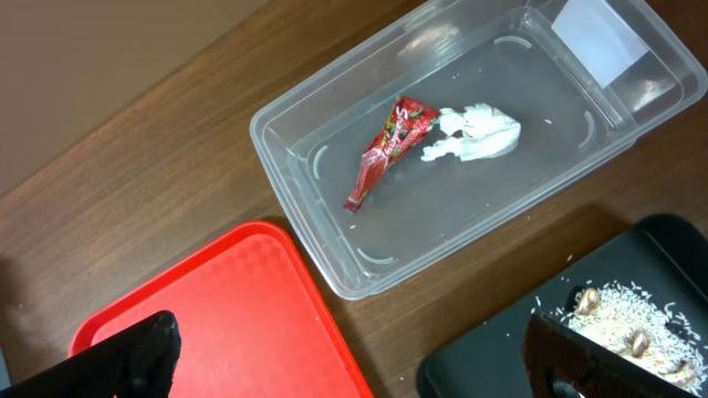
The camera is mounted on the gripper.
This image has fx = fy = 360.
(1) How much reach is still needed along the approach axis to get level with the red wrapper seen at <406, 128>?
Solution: approx. 296 mm
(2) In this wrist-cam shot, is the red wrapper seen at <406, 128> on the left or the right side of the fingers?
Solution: right
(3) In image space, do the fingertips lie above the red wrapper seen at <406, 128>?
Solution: no
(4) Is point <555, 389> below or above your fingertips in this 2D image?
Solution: below
